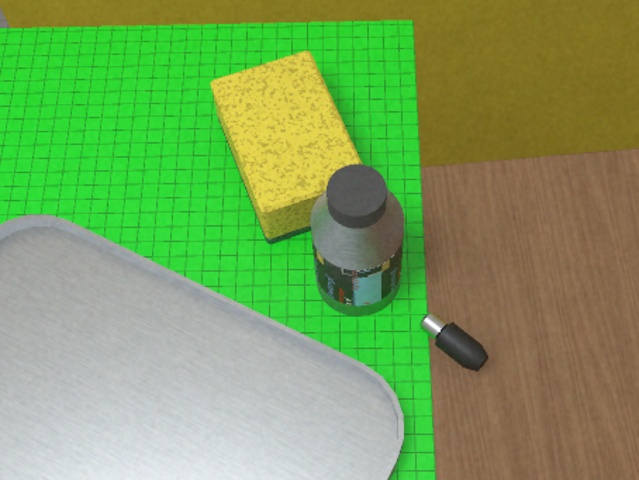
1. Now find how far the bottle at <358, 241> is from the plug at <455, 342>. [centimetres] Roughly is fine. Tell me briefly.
About 9 centimetres apart.
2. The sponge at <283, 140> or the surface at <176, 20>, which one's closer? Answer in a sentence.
The sponge at <283, 140> is in front.
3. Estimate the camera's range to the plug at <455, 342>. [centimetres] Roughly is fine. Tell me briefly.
56 centimetres, roughly.
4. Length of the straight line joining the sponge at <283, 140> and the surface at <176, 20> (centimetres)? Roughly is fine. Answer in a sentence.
My estimate is 47 centimetres.
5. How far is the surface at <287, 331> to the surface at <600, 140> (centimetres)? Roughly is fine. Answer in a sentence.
They're about 81 centimetres apart.
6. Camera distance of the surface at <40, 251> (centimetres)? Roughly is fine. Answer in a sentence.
I'd estimate 61 centimetres.
